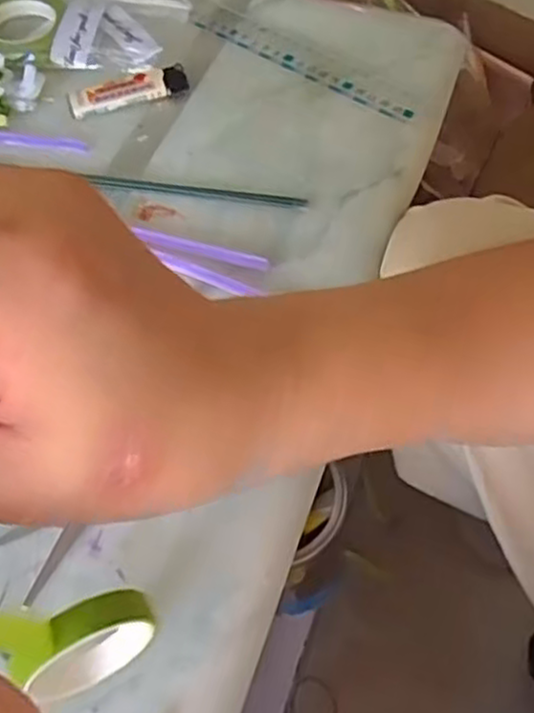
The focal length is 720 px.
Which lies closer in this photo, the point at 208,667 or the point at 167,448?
the point at 167,448

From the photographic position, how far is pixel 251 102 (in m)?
0.464

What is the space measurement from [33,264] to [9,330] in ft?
0.042

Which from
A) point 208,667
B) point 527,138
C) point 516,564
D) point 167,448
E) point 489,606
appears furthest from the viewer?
point 489,606

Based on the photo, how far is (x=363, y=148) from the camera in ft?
1.425

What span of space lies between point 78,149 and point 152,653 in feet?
0.956

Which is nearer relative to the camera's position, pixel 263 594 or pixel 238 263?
pixel 263 594

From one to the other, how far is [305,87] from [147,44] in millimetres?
114

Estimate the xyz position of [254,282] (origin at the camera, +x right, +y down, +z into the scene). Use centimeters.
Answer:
(-0.7, -4.2, 39.4)

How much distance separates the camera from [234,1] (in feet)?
1.694

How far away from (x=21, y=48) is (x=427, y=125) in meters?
0.280

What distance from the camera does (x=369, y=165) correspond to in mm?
425

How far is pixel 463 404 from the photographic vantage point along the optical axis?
229 mm

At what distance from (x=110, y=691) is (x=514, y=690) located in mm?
498

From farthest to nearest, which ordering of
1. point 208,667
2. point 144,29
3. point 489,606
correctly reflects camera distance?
point 489,606 > point 144,29 > point 208,667

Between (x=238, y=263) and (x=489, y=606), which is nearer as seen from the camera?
(x=238, y=263)

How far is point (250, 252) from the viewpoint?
403 millimetres

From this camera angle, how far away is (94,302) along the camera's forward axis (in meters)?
0.139

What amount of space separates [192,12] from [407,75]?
0.568 feet

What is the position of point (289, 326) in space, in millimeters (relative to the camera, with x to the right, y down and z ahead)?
(6, -9, 199)

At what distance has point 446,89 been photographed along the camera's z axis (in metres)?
0.452

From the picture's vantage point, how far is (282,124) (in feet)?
1.485

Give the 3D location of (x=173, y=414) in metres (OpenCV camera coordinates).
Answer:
(-0.020, 0.012, 0.160)
